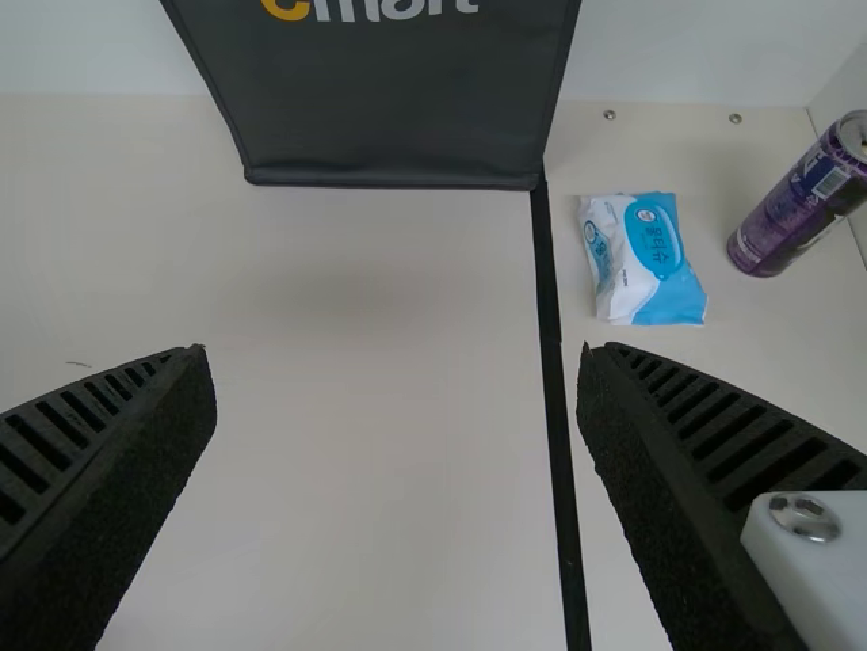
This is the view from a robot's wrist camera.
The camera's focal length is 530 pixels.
**How long is the wipes pack seen at [648, 285] at its longest point? I need it in inches.**
4.6

**Would the wipes pack seen at [648, 285] make it through a 1 inch-wide passage?**
No

